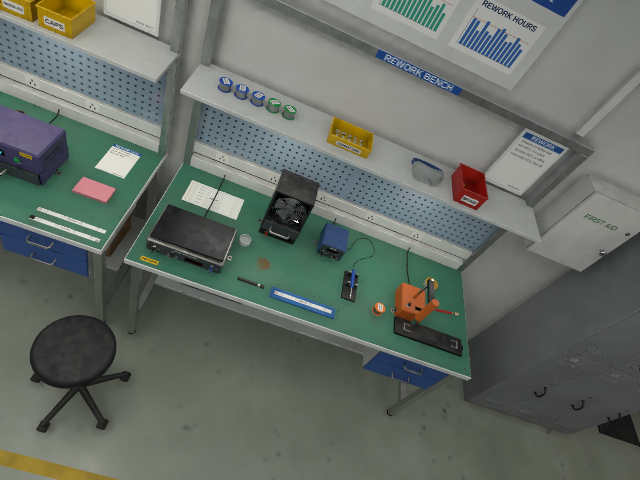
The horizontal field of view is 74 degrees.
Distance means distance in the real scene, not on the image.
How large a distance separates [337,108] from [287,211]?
0.55 meters

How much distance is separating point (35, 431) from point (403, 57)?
8.042ft

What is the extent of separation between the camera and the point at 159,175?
2.54 m

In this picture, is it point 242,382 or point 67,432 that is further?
point 242,382

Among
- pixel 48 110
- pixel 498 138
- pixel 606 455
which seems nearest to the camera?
pixel 498 138

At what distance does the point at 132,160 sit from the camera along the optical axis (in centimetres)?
225.5

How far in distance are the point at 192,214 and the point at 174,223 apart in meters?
0.10

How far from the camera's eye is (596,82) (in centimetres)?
177.5

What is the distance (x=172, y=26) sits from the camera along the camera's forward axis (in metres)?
1.88

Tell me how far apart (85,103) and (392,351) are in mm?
2016

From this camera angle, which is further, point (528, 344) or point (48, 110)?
point (528, 344)

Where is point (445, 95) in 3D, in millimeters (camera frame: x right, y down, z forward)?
(564, -649, 1915)

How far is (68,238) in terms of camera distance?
1.86 metres

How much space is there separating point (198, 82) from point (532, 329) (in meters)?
2.41

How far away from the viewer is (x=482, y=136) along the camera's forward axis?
203.4 cm

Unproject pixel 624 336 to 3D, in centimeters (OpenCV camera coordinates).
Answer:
(160.5, 50.9, 224.7)

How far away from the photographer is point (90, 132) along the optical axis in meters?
2.27

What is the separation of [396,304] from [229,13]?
1600 millimetres

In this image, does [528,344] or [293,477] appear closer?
[293,477]

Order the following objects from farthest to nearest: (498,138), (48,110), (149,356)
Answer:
(149,356), (48,110), (498,138)

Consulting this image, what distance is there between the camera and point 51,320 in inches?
94.93

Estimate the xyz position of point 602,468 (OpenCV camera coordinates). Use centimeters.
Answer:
(210.9, 170.6, 318.3)

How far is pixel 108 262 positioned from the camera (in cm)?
253.0
